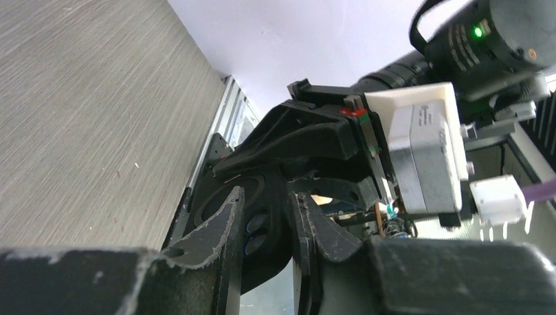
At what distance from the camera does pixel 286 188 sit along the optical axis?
20.6 centimetres

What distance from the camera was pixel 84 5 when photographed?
1.362 feet

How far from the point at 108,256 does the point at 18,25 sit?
433 mm

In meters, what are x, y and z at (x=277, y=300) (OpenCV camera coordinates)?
(-0.002, 0.337, 0.697)

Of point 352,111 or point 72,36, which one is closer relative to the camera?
point 352,111

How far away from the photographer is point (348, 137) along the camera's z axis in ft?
0.565

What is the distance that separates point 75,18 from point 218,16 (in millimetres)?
324

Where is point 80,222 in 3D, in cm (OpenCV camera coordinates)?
(-22.7, 7.5, 33.9)

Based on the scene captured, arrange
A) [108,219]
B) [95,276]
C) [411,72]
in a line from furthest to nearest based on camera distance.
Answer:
[108,219]
[411,72]
[95,276]

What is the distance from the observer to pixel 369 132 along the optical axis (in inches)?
6.82

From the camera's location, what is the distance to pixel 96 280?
32mm

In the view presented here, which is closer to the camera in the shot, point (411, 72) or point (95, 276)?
point (95, 276)

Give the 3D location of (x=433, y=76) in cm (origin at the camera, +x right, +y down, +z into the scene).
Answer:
(10.7, -5.6, 20.3)

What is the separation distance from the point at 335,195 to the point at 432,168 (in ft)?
0.283

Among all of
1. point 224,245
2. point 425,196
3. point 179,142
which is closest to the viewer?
point 224,245

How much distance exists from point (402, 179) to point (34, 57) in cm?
41.3

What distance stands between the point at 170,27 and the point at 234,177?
1.617 ft

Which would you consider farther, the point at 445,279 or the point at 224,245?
the point at 224,245

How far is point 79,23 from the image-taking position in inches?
15.82

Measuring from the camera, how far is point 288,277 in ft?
2.573

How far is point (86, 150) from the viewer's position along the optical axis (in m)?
0.366

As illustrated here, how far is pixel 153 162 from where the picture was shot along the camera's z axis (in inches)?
18.20

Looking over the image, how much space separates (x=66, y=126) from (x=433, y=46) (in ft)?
1.279
